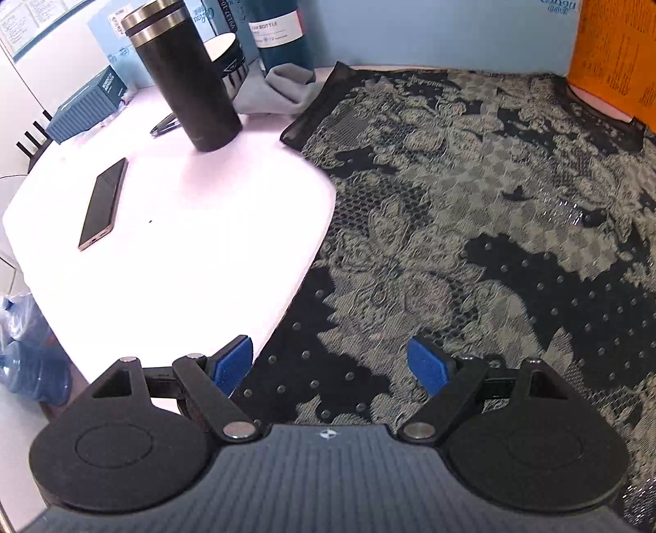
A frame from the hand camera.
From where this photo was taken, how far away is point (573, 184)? Approximately 21.9 centimeters.
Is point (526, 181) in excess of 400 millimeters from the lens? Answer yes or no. no
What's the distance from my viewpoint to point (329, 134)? The camera is 29.9 centimeters from point (329, 134).
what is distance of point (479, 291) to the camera It's roughly 19.7 centimeters from the lens.
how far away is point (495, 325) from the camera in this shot 18.4 centimeters, roughly.
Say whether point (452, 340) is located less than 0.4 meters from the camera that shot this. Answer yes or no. yes
